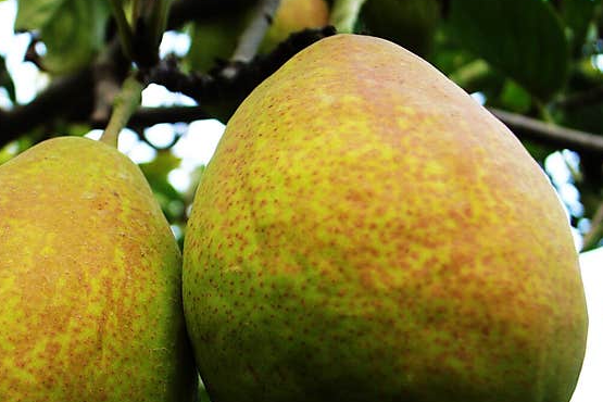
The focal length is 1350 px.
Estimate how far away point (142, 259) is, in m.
0.283
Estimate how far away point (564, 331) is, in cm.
25.9
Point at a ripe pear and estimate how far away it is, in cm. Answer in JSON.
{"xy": [381, 279], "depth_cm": 25.3}
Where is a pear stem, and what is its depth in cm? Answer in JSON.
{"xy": [123, 110], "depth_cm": 32.5}
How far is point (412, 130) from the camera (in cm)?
26.4
